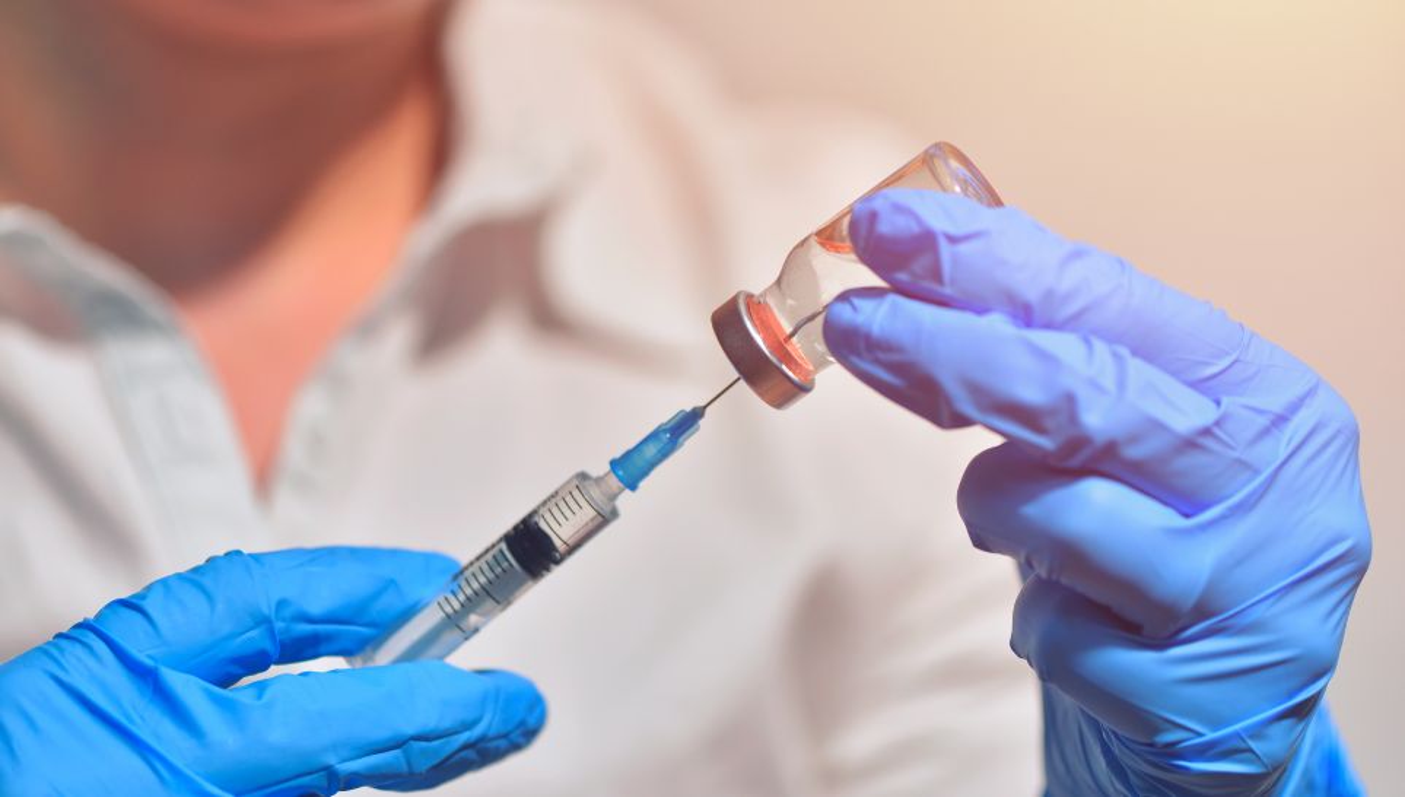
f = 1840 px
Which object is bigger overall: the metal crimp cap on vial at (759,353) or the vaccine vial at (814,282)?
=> vaccine vial
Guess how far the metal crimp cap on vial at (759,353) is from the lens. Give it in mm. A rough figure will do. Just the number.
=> 295
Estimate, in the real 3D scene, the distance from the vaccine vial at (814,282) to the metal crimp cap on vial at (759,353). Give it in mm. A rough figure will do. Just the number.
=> 22
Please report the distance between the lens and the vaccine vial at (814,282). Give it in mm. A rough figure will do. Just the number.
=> 311
